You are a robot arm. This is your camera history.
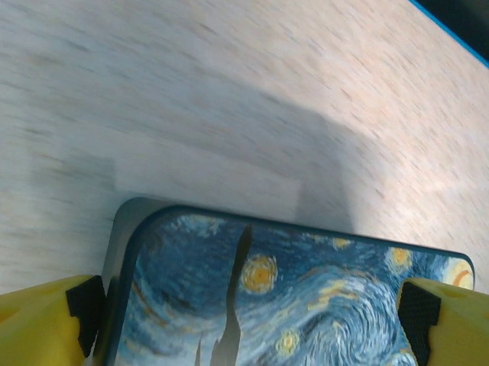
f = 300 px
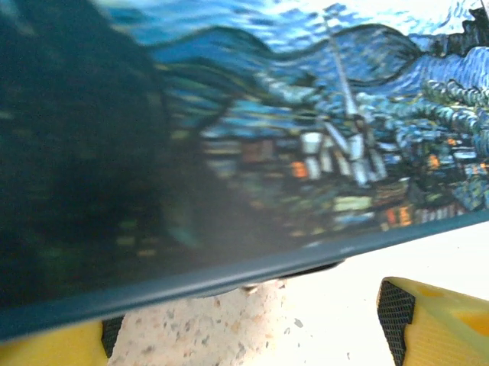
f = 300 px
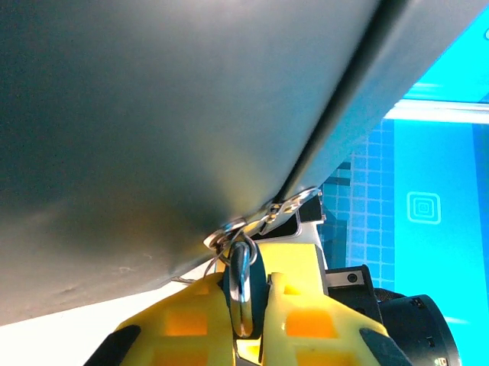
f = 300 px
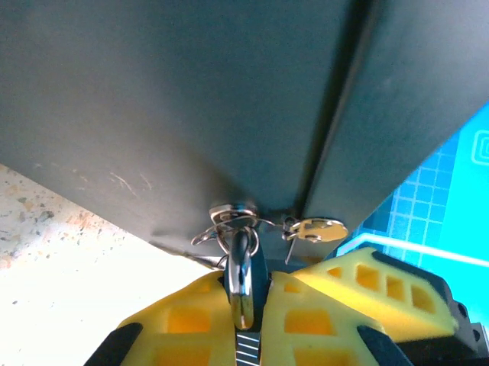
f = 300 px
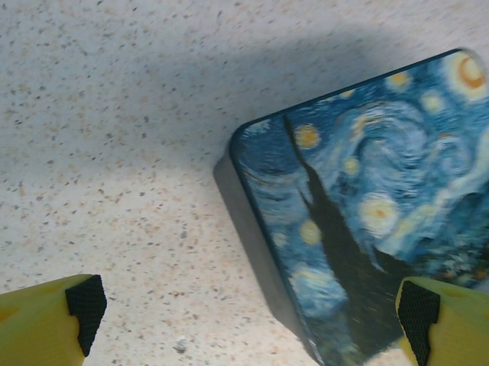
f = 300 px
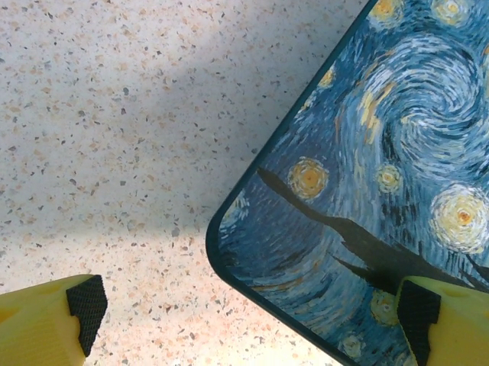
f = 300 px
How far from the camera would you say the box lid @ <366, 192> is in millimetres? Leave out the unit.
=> 96
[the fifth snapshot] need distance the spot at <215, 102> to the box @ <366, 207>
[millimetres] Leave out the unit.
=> 129
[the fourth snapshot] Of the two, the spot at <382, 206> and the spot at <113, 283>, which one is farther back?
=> spot at <382, 206>
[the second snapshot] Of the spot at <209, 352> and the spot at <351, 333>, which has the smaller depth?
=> spot at <209, 352>
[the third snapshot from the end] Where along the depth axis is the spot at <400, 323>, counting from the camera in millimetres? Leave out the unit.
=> 118
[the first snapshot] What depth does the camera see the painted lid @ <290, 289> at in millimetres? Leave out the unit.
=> 104
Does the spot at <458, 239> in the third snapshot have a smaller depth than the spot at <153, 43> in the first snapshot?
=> no
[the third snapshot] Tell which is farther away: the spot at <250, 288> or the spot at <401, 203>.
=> spot at <401, 203>
